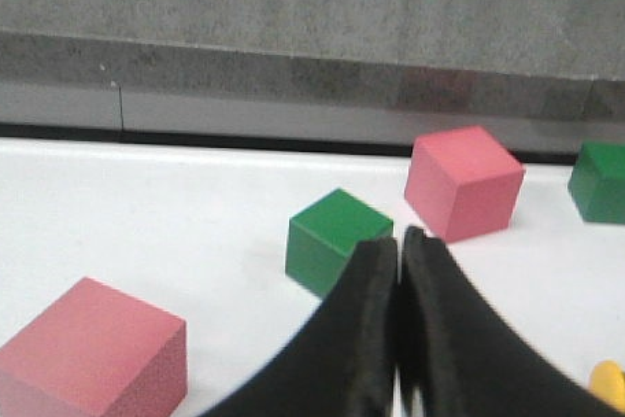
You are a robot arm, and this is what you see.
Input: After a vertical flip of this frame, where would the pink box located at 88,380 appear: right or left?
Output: Left
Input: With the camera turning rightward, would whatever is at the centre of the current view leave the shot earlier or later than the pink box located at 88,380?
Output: Later
